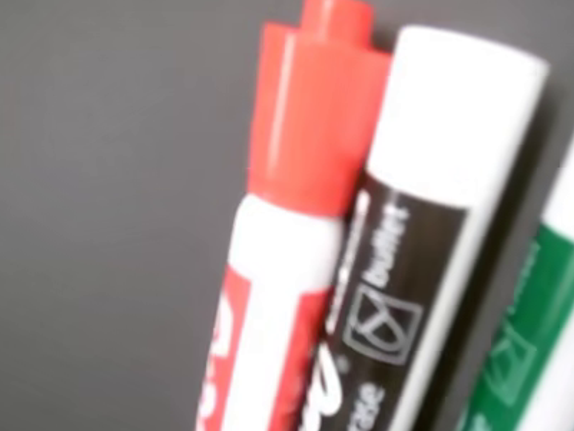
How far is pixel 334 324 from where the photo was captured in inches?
2.45

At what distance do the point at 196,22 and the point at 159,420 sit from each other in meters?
0.078

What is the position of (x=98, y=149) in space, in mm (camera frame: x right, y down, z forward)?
(-34, -12, 97)

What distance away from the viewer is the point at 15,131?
0.106 meters

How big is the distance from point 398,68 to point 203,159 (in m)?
0.043

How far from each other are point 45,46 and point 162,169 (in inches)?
1.23

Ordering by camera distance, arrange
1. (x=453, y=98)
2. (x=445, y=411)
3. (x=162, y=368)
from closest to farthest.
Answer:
(x=453, y=98) → (x=445, y=411) → (x=162, y=368)

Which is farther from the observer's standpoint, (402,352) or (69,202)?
(69,202)

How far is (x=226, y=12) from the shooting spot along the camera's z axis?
7.8 centimetres

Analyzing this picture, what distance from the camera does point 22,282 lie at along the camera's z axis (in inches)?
4.57

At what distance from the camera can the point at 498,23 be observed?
0.062m

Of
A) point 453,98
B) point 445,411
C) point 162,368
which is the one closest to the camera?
point 453,98

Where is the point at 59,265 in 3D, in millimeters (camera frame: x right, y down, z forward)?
(-47, 11, 109)

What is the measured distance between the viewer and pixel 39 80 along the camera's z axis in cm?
10.0

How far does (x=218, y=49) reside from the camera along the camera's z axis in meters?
0.080

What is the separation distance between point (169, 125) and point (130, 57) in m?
0.013

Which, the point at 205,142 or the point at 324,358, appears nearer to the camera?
the point at 324,358

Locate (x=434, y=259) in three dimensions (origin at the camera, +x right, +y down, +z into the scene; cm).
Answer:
(1.6, 0.5, 5.3)

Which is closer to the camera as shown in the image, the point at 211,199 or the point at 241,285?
the point at 241,285

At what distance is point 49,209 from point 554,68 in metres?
0.095

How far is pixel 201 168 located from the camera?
87 mm

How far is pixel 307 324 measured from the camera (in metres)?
0.065

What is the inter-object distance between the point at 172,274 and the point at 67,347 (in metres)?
0.037
